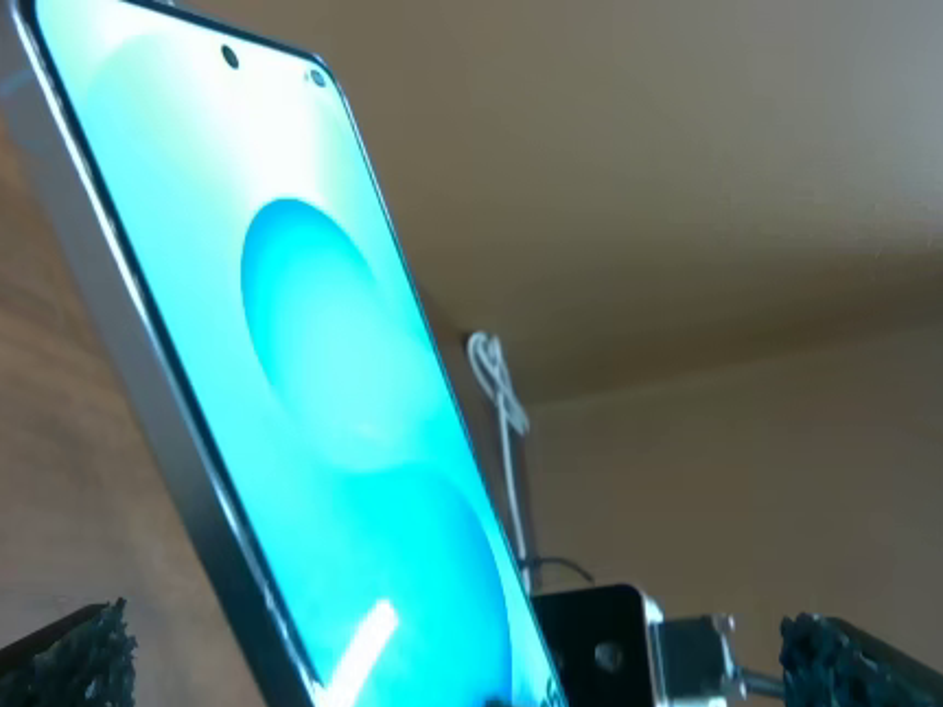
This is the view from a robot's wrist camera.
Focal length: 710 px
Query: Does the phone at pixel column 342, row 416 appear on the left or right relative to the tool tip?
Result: left
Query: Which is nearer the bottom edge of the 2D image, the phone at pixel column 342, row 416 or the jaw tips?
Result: the jaw tips
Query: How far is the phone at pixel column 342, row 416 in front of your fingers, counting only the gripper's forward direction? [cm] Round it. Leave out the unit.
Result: 2
